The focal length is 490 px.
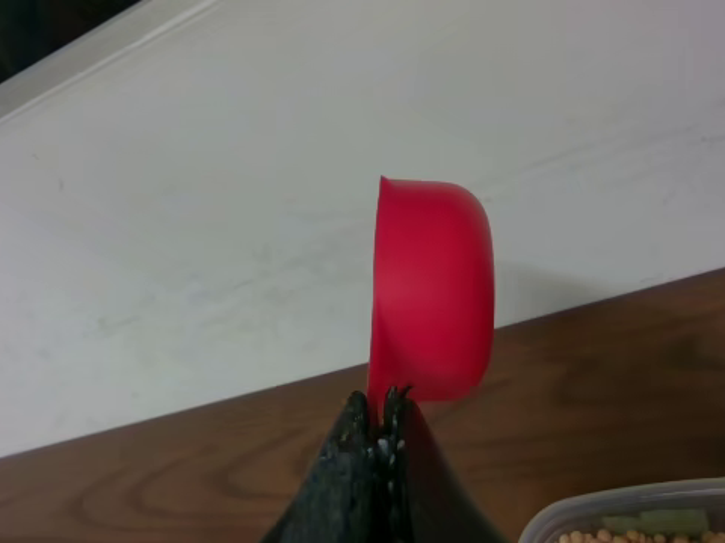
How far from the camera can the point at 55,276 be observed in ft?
1.62

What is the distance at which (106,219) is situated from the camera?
449 mm

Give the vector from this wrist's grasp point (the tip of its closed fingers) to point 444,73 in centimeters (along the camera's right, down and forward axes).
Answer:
(5.9, -18.0, 26.1)

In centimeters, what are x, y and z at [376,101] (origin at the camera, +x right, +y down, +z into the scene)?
(1.1, -13.0, 37.2)

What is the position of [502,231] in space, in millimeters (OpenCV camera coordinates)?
(122, -35, 427)

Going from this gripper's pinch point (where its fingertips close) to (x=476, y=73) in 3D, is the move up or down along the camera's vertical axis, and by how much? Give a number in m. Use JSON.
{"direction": "up", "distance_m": 0.179}

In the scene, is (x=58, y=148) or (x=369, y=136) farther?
(x=58, y=148)

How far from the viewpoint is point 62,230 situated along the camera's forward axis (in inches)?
18.09

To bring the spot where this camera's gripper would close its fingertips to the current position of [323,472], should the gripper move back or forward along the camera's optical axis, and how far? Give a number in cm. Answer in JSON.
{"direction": "back", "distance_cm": 2.1}

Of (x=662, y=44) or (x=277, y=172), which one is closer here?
(x=662, y=44)

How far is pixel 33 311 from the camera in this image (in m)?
0.52

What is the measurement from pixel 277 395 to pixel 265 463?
0.284 feet

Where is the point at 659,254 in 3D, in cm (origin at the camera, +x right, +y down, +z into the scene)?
(26.2, -1.5, 42.7)

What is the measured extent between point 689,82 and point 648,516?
0.29 m

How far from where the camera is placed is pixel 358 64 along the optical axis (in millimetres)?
358

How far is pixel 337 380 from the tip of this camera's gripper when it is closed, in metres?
0.44

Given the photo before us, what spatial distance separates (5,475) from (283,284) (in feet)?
1.69

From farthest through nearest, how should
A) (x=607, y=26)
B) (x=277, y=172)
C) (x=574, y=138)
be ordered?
(x=277, y=172) > (x=574, y=138) > (x=607, y=26)

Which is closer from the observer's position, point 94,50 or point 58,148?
point 94,50

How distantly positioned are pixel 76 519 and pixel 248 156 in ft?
1.46

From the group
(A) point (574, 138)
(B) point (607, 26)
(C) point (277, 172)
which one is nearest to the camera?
(B) point (607, 26)

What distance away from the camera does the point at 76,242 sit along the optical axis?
0.47 metres

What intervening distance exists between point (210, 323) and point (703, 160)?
469 mm

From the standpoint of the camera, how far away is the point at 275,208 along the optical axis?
430mm

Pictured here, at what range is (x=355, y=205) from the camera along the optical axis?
42.4 cm

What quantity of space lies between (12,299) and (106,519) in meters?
0.25

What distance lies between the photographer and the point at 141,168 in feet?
1.37
